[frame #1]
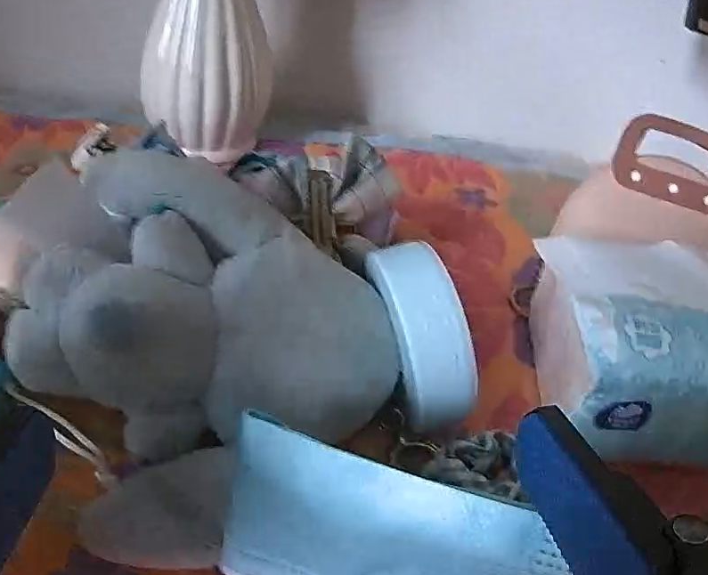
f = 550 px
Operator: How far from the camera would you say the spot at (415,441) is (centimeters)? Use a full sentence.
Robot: The picture puts the spot at (415,441) at a depth of 19.8 centimeters.
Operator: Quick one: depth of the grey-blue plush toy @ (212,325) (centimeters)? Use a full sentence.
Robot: The distance from the camera to the grey-blue plush toy @ (212,325) is 16.8 centimeters.
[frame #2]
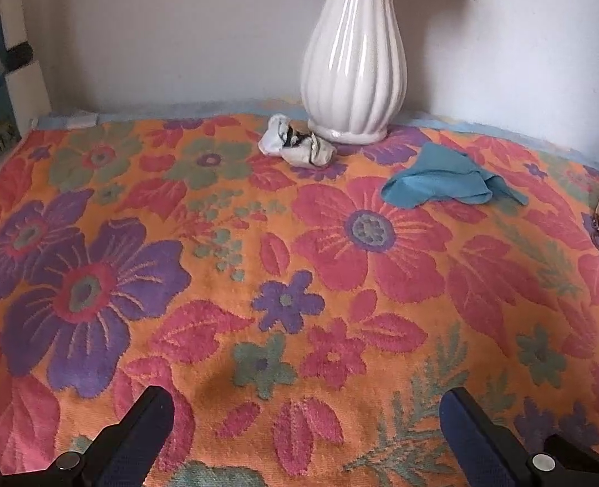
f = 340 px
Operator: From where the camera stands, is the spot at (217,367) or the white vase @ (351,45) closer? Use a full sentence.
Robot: From the camera's viewpoint, the closer of the spot at (217,367) and the white vase @ (351,45) is the spot at (217,367).
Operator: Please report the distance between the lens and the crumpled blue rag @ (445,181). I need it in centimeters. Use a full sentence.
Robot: The distance between the lens and the crumpled blue rag @ (445,181) is 22.0 centimeters.
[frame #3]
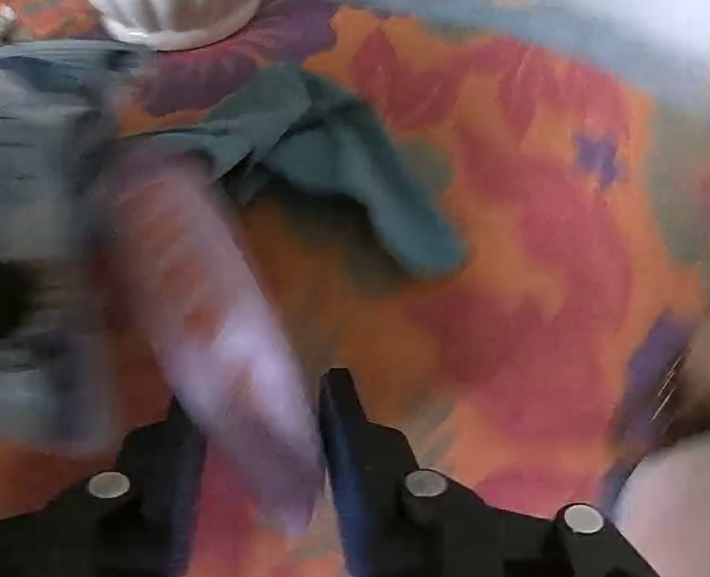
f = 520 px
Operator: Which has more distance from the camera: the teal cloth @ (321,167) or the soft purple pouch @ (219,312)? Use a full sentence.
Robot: Checking the soft purple pouch @ (219,312) against the teal cloth @ (321,167), the farther from the camera turns out to be the teal cloth.
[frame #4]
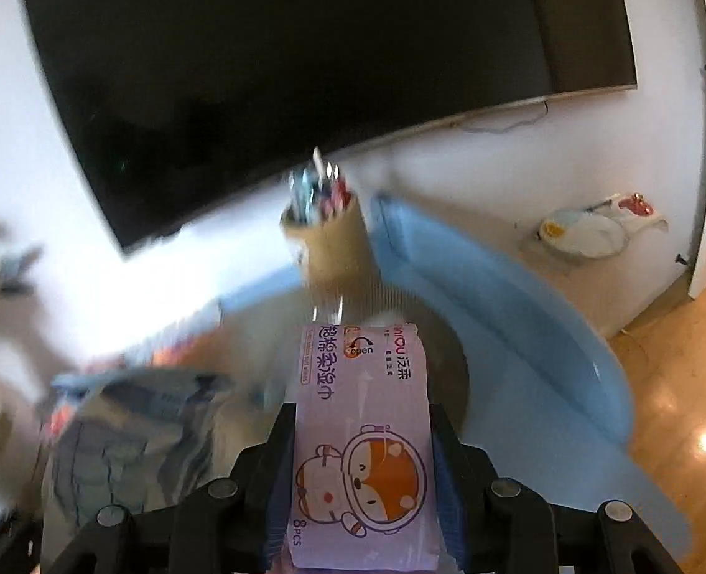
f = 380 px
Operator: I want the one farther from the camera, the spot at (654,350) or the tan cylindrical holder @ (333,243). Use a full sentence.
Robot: Of the two, the spot at (654,350) and the tan cylindrical holder @ (333,243), the farther is the spot at (654,350).
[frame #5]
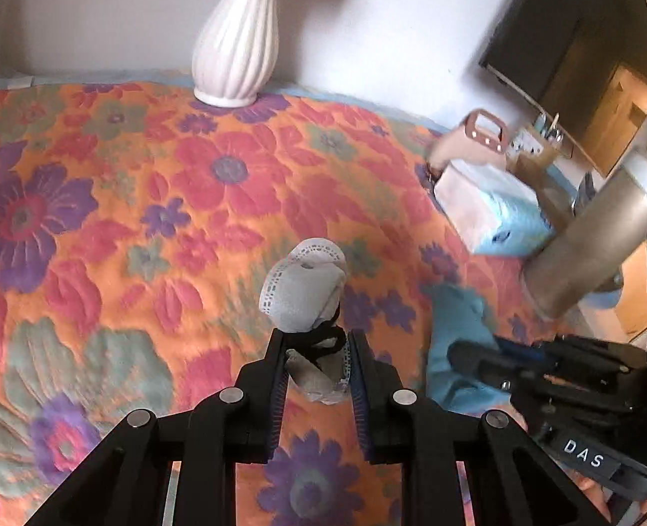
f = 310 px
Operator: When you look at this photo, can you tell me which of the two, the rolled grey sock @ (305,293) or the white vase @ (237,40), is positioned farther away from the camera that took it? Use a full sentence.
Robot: Looking at the rolled grey sock @ (305,293) and the white vase @ (237,40), the one further back is the white vase.
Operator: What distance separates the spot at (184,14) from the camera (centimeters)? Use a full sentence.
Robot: The range from the camera to the spot at (184,14) is 27.0 centimeters.
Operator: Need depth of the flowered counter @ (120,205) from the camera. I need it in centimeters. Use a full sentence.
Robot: The flowered counter @ (120,205) appears at a camera distance of 16.8 centimeters.
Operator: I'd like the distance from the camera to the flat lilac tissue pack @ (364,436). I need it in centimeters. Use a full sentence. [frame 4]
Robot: Seen from the camera, the flat lilac tissue pack @ (364,436) lies at a depth of 9.9 centimeters.
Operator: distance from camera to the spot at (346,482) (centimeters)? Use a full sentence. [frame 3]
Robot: The camera sees the spot at (346,482) at a depth of 8.4 centimeters.
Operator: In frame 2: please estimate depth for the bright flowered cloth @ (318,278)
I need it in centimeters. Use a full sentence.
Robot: The z-distance from the camera to the bright flowered cloth @ (318,278) is 16.9 centimeters.
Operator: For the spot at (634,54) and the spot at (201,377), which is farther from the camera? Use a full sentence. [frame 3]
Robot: In terms of distance to the camera, between the spot at (634,54) and the spot at (201,377) the larger belongs to the spot at (634,54).
